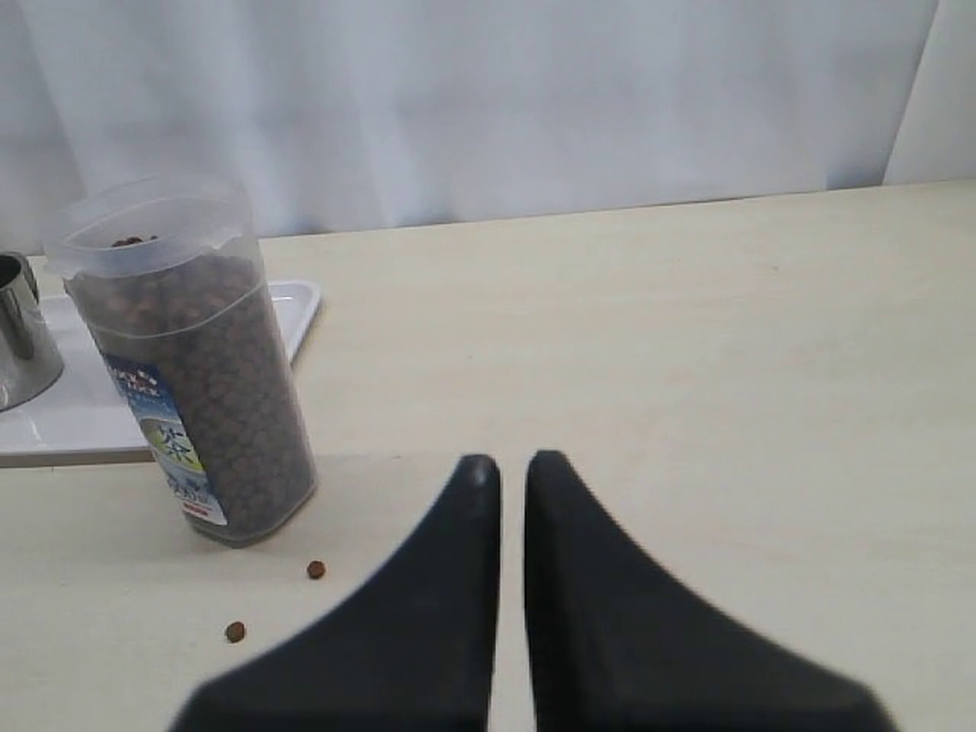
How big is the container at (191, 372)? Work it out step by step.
Physical span ~ 18.0 cm
Edges: (123, 186), (297, 510)
Span in pixels = sqrt((297 - 123)**2 + (510 - 186)**2) = 368 px
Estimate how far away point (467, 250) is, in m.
0.656
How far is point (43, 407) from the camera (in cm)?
50.6
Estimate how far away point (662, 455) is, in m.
0.410
